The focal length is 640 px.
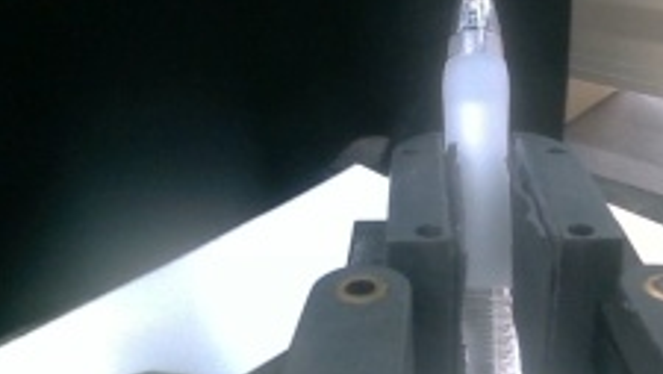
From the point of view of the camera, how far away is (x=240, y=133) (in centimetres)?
89.2

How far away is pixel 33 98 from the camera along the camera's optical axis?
0.738 meters

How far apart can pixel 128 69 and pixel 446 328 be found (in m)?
0.767

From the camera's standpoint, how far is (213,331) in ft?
1.254

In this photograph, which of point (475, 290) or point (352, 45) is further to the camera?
point (352, 45)

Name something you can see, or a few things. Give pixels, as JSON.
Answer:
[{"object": "clear pen", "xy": [478, 113]}]

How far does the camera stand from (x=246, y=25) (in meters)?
0.860

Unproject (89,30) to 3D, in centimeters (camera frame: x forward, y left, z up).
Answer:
(75.1, 26.7, 17.6)

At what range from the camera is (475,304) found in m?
0.087

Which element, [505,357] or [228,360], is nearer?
[505,357]

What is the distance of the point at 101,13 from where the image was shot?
753mm

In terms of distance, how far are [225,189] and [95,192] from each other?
0.165 metres

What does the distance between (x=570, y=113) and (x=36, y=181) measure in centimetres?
157.3

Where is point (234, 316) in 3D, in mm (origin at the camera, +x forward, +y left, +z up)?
(390, 55, -75)

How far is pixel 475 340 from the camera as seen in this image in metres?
0.087

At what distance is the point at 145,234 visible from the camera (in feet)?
2.778

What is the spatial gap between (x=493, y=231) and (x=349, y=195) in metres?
0.394

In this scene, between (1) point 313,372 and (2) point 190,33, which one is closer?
(1) point 313,372
